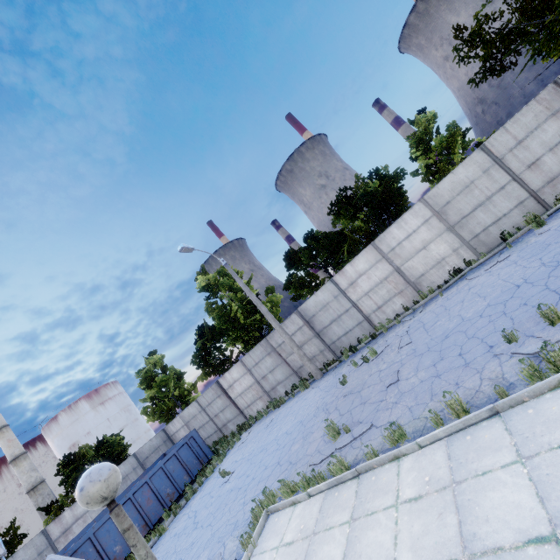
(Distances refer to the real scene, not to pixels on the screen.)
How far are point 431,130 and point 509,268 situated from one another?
11.7 m

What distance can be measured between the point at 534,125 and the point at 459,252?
536 centimetres

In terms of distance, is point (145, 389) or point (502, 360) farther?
point (145, 389)

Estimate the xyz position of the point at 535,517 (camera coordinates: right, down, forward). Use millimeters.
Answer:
(2781, 2582, 3043)

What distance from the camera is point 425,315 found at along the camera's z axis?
37.6ft

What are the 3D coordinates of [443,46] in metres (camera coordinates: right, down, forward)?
(42.73, -61.06, 73.31)

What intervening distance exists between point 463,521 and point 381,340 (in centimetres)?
982

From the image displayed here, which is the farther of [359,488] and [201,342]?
[201,342]

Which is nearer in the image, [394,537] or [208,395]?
[394,537]

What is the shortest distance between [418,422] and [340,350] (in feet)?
32.2

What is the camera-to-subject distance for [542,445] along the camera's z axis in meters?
3.64

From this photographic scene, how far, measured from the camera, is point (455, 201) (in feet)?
40.6

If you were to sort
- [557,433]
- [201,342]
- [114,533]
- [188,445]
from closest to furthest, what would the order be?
1. [557,433]
2. [114,533]
3. [188,445]
4. [201,342]

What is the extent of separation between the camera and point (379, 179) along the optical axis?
18.7 metres

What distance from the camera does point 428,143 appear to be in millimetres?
16359

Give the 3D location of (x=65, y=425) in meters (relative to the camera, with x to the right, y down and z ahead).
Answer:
(-35.05, 23.77, 45.69)

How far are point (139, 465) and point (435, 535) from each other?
24.2 m

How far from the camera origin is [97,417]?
47281 mm

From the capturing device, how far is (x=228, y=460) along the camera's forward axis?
15.0m

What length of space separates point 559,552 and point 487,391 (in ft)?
9.27

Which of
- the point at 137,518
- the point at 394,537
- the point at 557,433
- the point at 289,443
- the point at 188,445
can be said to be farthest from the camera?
the point at 188,445

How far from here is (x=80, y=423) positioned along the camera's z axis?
46062mm

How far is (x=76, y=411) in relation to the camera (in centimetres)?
4659
